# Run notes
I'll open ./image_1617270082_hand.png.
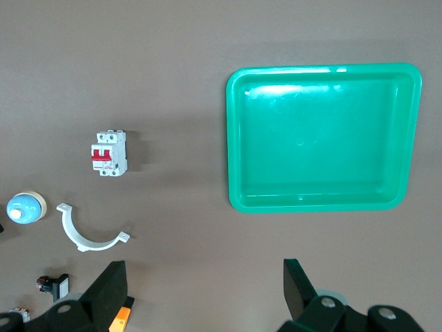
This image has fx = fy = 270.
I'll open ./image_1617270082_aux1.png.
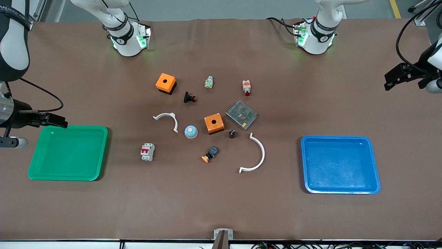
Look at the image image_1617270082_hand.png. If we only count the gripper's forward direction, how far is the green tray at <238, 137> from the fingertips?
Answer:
Approx. 33.6 cm.
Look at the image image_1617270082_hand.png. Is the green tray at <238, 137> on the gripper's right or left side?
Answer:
Right.
